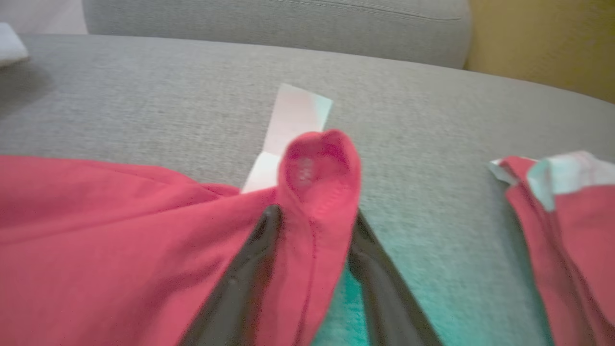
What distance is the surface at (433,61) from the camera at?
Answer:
0.332 m
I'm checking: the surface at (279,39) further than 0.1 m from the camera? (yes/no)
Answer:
yes
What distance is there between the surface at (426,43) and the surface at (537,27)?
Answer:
0.145 m
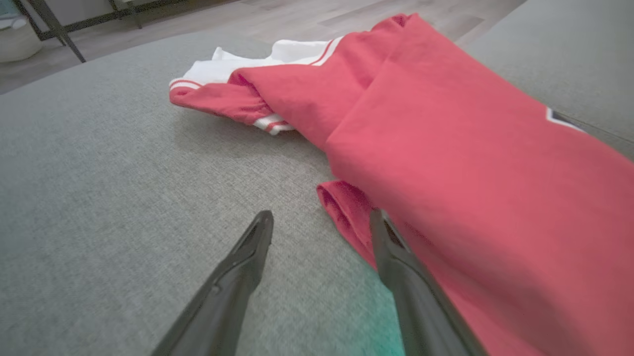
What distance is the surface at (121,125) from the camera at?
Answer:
0.215 m
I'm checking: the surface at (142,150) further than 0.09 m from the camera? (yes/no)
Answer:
yes
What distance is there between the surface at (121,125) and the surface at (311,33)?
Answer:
1.506 m
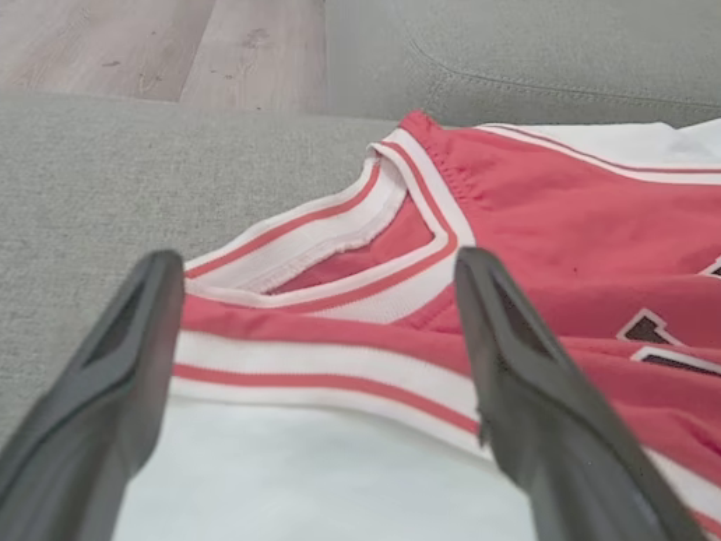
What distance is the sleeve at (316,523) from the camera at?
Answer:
0.160 m
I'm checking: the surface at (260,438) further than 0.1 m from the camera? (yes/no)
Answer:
yes
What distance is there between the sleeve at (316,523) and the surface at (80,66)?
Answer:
1.246 m
